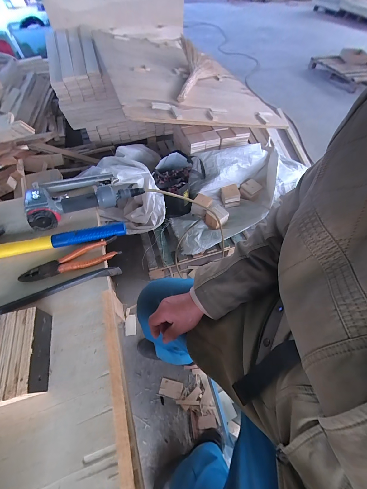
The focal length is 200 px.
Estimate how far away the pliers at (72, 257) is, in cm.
43.1
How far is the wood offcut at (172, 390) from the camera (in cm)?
86.4
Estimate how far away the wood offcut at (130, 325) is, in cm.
99.4
